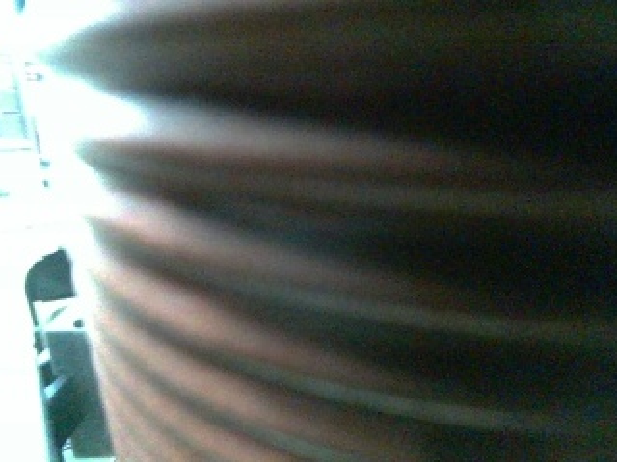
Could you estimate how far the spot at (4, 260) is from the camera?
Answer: 1272 millimeters
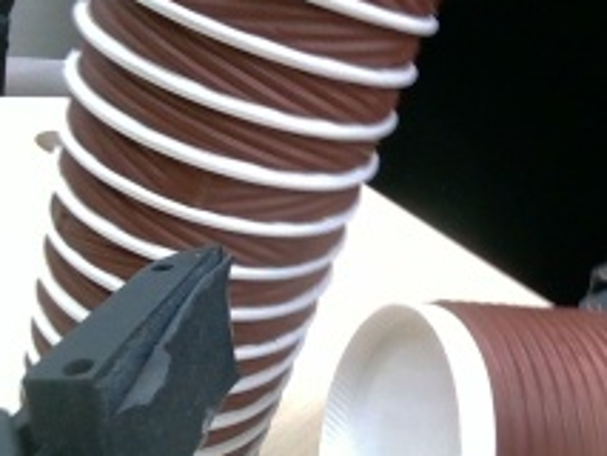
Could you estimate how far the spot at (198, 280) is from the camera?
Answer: 89 millimeters
